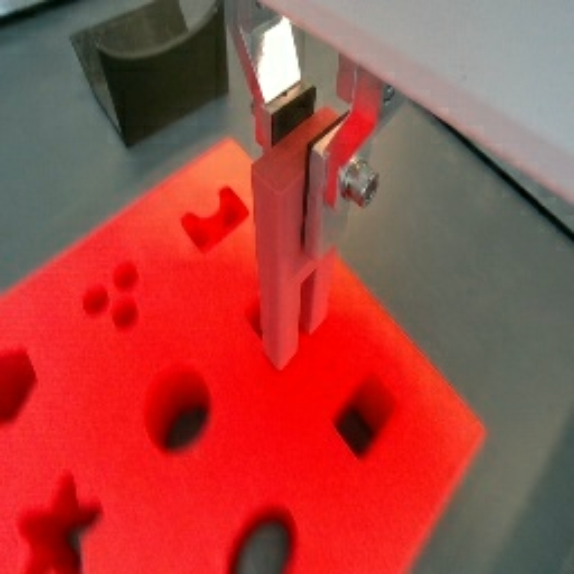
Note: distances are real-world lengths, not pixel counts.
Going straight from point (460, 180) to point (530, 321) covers 12.0 centimetres.
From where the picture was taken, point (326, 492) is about 17.3 centimetres away.
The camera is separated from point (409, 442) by 18.5 centimetres.
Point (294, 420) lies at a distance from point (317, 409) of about 1.3 centimetres.
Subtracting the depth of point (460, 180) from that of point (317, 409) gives -15.1 centimetres.
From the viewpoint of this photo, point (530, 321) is 27.8 centimetres away.
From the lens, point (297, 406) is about 19.0 centimetres away.
